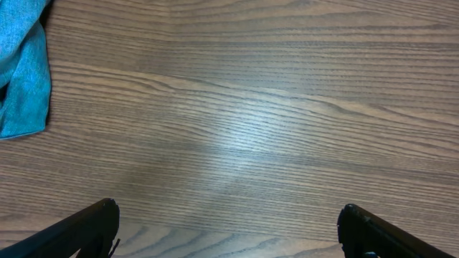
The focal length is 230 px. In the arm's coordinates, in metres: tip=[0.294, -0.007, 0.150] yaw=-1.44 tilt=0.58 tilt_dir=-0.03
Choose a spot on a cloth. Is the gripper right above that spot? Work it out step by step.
Cloth: at (24, 68)
Spot straight below the gripper: (213, 177)
Offset right in the picture ≈ -0.185 m
Offset up in the picture ≈ 0.105 m
Picture right, in the arm's axes = (cos(yaw), sin(yaw)) = (cos(-1.44), sin(-1.44)) = (0.130, -0.991)
Picture up, in the arm's axes = (-sin(yaw), cos(yaw)) = (0.991, 0.130)
Move = offset right · picture right + offset up · picture up = -0.185 · (0.130, -0.991) + 0.105 · (0.991, 0.130) = (0.080, 0.197) m
Target = tip + move = (0.294, -0.007) + (0.080, 0.197) = (0.374, 0.190) m
Length of the move = √(0.080² + 0.197²) = 0.213 m
Lined up (within 0.02 m)? 0.213 ≥ 0.02, so no
